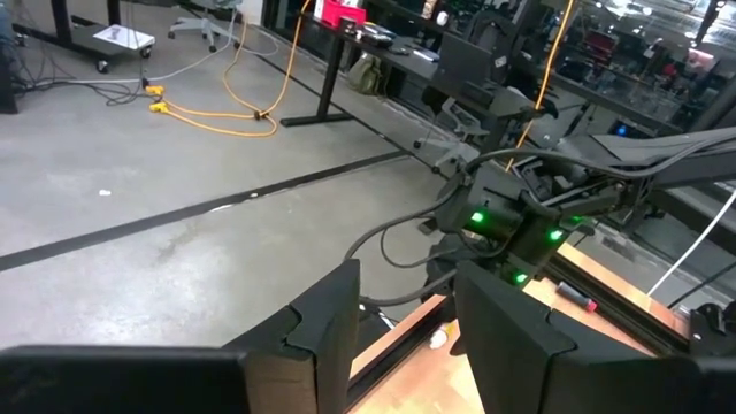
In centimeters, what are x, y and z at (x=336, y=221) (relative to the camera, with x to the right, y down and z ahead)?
(-19.3, 5.8, 204.1)

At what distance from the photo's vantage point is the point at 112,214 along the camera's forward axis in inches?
62.70

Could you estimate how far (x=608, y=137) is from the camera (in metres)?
0.360

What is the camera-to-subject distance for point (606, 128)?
3.306 metres

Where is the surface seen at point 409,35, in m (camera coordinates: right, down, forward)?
(0.372, -1.703, 3.592)

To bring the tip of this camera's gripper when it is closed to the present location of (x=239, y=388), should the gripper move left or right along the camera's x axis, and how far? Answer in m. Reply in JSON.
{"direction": "left", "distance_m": 0.023}

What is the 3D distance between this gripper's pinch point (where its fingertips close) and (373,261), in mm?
1770

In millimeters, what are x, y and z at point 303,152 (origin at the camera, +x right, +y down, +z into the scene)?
(-467, -397, 2534)

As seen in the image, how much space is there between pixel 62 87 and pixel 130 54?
2.614 ft

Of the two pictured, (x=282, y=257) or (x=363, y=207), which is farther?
(x=363, y=207)

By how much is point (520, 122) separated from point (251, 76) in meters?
2.441

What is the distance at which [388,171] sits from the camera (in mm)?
2679

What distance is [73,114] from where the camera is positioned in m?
2.076

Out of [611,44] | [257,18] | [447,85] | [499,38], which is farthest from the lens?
[257,18]

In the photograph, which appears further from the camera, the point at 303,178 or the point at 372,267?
the point at 303,178

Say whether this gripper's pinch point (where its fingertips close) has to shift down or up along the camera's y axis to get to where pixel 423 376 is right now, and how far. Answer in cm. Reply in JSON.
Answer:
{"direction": "down", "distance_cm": 17.5}

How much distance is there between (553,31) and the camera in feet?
10.356

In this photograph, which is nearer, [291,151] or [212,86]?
[291,151]

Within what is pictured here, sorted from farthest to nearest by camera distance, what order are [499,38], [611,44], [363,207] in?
[611,44], [499,38], [363,207]

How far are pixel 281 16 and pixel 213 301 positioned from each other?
441.6 cm

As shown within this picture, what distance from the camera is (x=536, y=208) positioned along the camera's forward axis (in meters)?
0.340

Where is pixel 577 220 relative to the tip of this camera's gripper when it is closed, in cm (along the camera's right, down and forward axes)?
(18.5, -1.0, 24.0)

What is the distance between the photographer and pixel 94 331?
118.5cm

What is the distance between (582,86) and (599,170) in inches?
137.37

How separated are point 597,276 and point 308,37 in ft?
15.189

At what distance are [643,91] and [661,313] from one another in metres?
3.271

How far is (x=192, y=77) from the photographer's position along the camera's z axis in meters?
2.963
